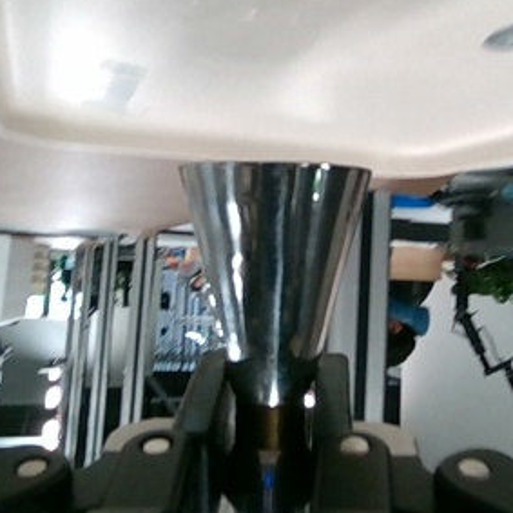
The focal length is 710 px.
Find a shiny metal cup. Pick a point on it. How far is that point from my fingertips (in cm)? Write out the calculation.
Where the fingertips would meet: pixel (271, 420), depth ≈ 16.4 cm
Shiny metal cup: pixel (271, 223), depth ≈ 13.0 cm
Forward = object depth - fingertip depth = 13.0 - 16.4 = -3.4 cm
Right of the fingertips ≈ 0.2 cm
Down from the fingertips ≈ -4.9 cm
Total distance = sqrt(forward^2 + right^2 + down^2) = sqrt((-3.4)^2 + 0.2^2 + (-4.9)^2) = 6.0 cm
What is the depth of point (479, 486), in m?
0.105
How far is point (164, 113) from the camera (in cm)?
31.1
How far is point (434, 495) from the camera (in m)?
0.111
